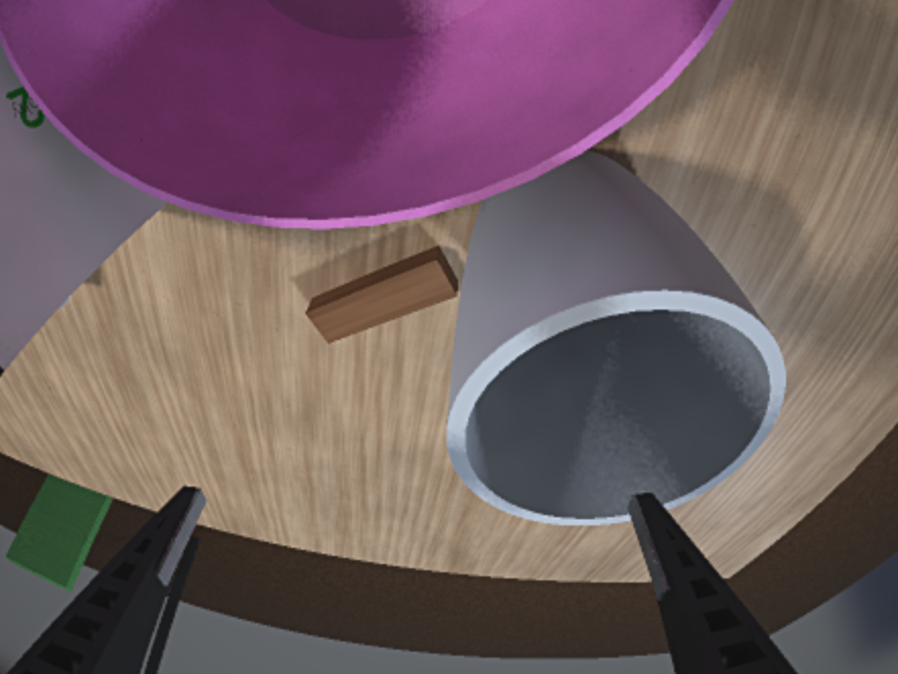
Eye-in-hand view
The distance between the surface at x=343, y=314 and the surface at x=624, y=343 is 4.6 in.
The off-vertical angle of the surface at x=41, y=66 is 2°.
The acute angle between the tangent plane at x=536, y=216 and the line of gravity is 2°.
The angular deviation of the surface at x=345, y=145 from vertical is 17°.
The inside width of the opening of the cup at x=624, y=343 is 3.0 in.
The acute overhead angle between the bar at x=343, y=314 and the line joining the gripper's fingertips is 25°.
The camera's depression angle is 51°.
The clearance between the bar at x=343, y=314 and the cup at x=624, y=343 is 0.5 in.
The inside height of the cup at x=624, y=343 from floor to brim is 3.8 in.
